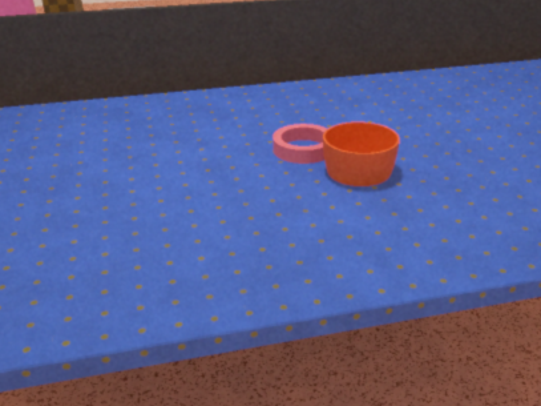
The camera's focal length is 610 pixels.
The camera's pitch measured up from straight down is 60 deg.
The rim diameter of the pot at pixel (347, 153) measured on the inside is 0.110 m.
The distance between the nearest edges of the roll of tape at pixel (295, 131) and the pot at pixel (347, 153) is 0.009 m.
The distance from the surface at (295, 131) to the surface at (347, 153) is 0.186 m.
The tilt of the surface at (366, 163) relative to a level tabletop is 86 deg.
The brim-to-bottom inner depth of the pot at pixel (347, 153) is 0.055 m.
